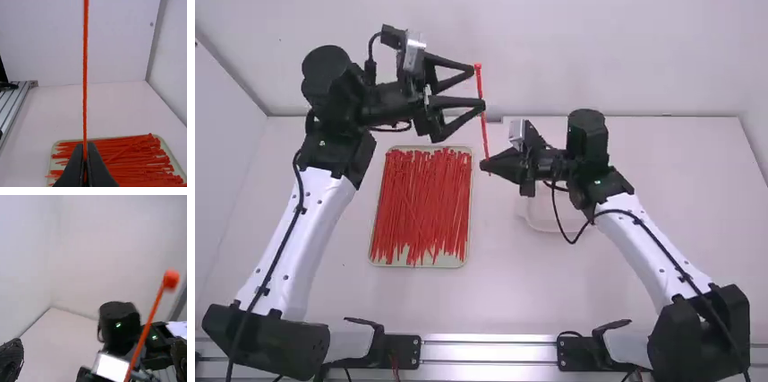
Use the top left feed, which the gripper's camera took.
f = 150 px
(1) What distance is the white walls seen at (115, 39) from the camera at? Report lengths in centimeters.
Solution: 77
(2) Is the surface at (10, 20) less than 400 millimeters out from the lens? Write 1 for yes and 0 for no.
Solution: 0
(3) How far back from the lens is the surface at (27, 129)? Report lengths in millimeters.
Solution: 567
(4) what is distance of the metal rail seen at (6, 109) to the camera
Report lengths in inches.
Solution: 24
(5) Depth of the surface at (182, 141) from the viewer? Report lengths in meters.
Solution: 0.54
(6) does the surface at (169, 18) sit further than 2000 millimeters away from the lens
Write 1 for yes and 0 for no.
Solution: 0
